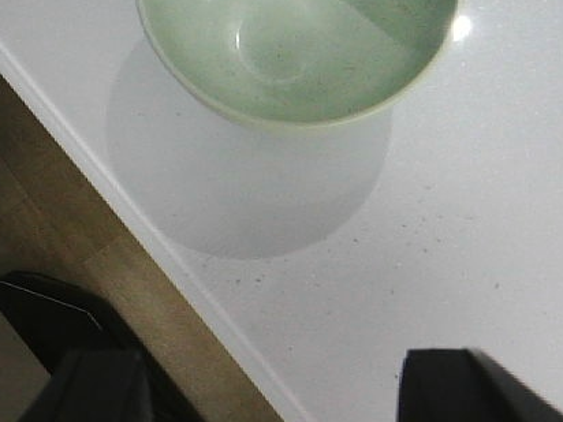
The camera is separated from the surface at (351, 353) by 11.8 in.
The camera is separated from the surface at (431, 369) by 4.2 in.
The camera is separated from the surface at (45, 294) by 40.3 in.
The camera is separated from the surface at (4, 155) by 47.7 in.
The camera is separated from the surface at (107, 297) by 45.0 in.
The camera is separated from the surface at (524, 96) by 13.1 in.
